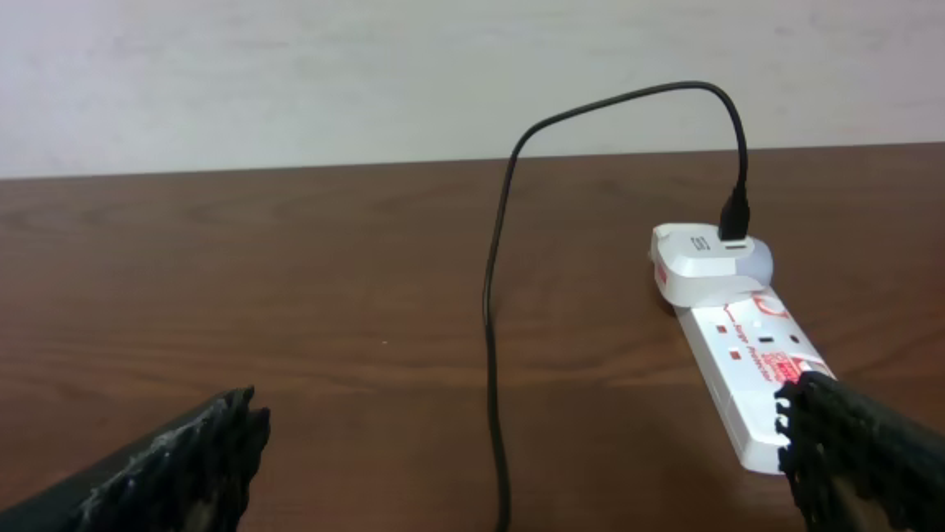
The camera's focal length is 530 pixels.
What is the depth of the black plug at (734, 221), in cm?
34.3
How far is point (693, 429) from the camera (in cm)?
28.8
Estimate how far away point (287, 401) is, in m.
0.320
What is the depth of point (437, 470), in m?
0.276
